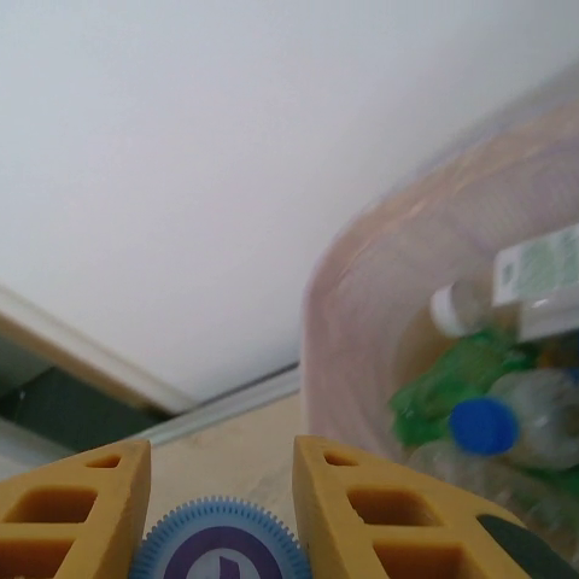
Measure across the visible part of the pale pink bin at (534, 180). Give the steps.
Physical size ≈ 23.8 cm
Edge pixels: (306, 421), (575, 101)
Apparent size = sqrt((575 - 306)^2 + (421 - 101)^2) = 418 px
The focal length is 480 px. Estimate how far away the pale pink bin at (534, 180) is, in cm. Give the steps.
Depth = focal length * physical size / apparent size = 480 * 23.8 / 418 = 27.3 cm
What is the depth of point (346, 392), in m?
0.323
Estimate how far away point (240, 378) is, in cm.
89.1
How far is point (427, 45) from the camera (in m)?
0.444
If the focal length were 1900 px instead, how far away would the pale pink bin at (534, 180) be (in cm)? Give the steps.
Depth = focal length * physical size / apparent size = 1900 * 23.8 / 418 = 108.2 cm
